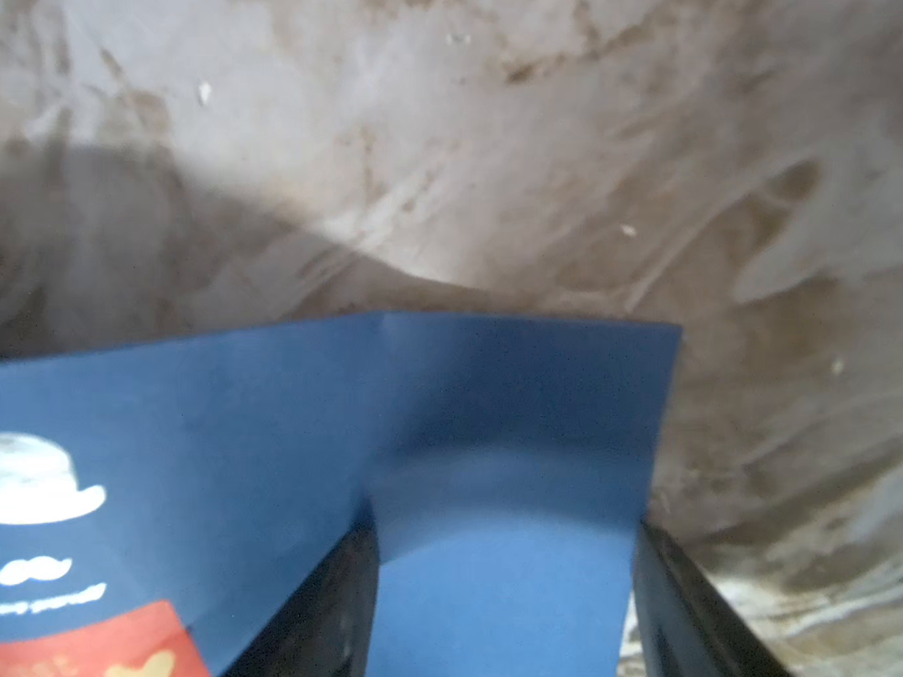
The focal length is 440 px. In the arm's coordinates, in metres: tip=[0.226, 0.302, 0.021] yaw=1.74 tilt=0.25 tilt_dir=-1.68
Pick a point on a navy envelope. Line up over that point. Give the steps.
Navy envelope: pixel (480, 428)
Spot straight below the gripper: (506, 554)
Offset right in the picture ≈ -0.005 m
Offset up in the picture ≈ 0.028 m
Picture right, in the arm's axes = (cos(yaw), sin(yaw)) = (cos(1.74), sin(1.74)) = (-0.168, 0.986)
Picture up, in the arm's axes = (-sin(yaw), cos(yaw)) = (-0.986, -0.168)
Move = offset right × picture right + offset up × picture up = -0.005 × (-0.168, 0.986) + 0.028 × (-0.986, -0.168) = (-0.027, -0.010) m
Target = tip + move = (0.226, 0.302) + (-0.027, -0.010) = (0.199, 0.292) m
Length of the move = √((-0.027)² + (-0.010)²) = 0.029 m
Lined up already (within 0.02 m)? 0.029 ≥ 0.02, so no
